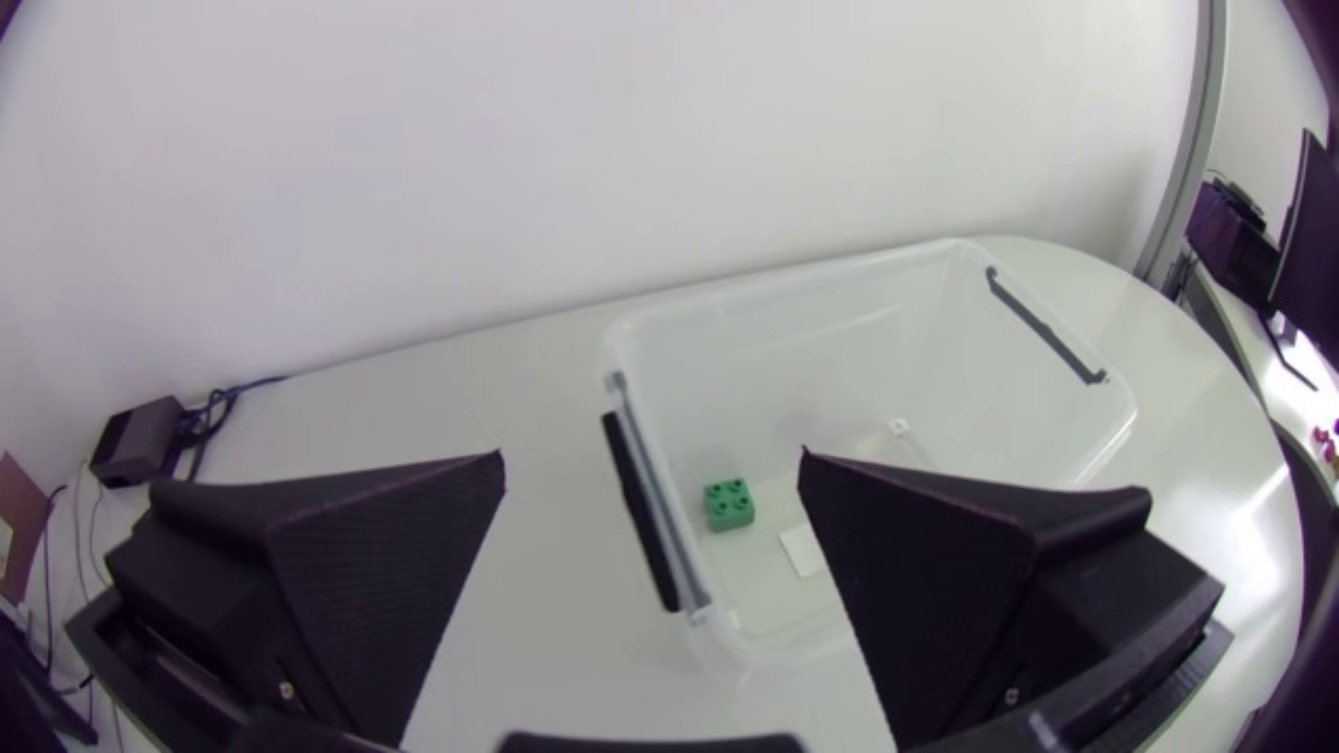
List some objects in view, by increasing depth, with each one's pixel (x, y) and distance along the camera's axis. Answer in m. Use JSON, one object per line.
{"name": "green toy block", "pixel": [729, 505], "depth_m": 0.330}
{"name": "clear plastic bin", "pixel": [932, 356], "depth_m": 0.339}

